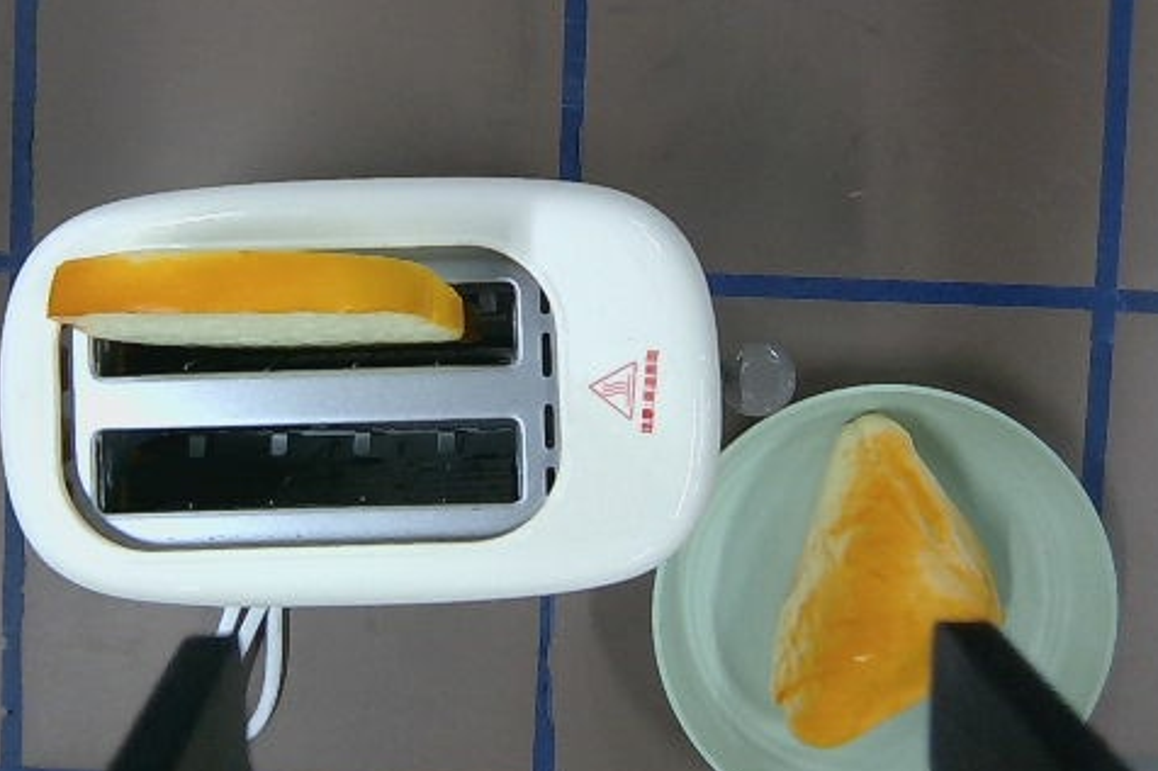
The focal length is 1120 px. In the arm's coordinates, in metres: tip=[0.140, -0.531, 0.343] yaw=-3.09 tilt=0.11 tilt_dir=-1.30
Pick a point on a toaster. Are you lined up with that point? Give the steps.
Toaster: pixel (531, 456)
Going straight down, the gripper lands at: (553, 439)
Offset right in the picture ≈ -0.007 m
Offset up in the picture ≈ -0.005 m
Picture right, in the arm's axes = (cos(yaw), sin(yaw)) = (cos(-3.09), sin(-3.09)) = (-0.999, -0.052)
Picture up, in the arm's axes = (-sin(yaw), cos(yaw)) = (0.052, -0.999)
Move = offset right × picture right + offset up × picture up = -0.007 × (-0.999, -0.052) + (-0.005) × (0.052, -0.999) = (0.007, 0.005) m
New position = tip + move = (0.140, -0.531) + (0.007, 0.005) = (0.147, -0.526) m
Length of the move = √(0.007² + 0.005²) = 0.009 m
Lined up (within 0.02 m)? 0.009 < 0.02, so yes
